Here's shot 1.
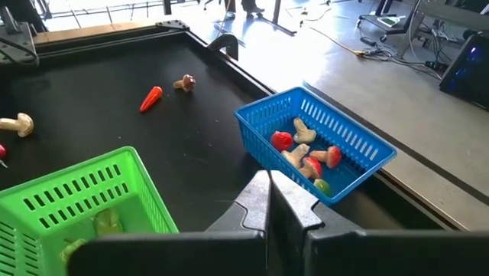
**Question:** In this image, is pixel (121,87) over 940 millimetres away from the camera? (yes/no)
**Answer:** No

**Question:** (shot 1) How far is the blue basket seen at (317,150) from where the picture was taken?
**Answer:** Approximately 330 millimetres

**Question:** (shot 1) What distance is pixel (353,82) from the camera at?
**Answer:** Approximately 2273 millimetres

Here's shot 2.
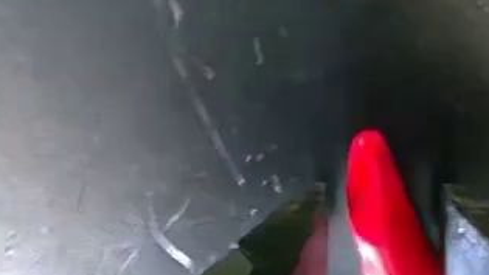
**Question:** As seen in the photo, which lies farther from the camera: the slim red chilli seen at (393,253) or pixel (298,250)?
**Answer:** The slim red chilli seen at (393,253)

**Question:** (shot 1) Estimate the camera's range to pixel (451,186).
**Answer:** Approximately 1413 millimetres

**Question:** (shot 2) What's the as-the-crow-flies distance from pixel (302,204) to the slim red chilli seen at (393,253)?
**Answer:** Approximately 21 millimetres

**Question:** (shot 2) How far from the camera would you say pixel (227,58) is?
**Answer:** Approximately 101 millimetres

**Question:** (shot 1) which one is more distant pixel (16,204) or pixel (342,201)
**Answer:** Pixel (342,201)

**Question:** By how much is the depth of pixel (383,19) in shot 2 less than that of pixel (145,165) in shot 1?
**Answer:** 212 millimetres

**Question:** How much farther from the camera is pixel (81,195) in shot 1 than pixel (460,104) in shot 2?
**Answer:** 141 millimetres

